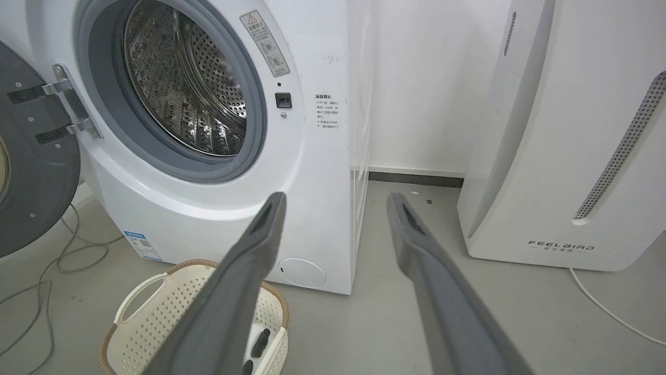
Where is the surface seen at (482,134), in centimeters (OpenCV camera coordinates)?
(37.6, -12.5, 62.8)

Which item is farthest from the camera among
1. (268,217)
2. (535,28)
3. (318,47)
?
(535,28)

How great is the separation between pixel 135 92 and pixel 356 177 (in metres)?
0.489

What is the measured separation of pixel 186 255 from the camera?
661 millimetres

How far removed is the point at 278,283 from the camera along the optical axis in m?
0.669

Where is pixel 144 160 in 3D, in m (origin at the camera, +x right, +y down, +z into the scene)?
(-0.377, -0.049, 0.514)

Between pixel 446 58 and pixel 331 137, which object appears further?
pixel 446 58

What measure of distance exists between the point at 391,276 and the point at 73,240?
1.056m

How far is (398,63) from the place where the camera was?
752 millimetres

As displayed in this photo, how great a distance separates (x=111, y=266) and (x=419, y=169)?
3.429 feet

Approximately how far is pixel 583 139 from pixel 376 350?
557 mm

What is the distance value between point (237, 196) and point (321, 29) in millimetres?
344

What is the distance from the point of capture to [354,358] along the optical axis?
0.521 metres

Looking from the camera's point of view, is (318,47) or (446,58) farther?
(446,58)

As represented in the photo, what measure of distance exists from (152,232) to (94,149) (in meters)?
0.225

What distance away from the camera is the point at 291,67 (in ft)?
1.119

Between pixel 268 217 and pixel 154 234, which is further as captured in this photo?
pixel 154 234

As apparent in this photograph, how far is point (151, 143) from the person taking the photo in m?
0.517

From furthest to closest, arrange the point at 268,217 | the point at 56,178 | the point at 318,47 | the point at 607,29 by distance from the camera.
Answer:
the point at 56,178 → the point at 607,29 → the point at 318,47 → the point at 268,217

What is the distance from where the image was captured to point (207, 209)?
1.807 feet

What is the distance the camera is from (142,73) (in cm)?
54.9

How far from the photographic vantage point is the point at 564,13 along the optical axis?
0.342 m

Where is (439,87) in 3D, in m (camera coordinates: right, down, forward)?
(0.327, -0.293, 0.762)
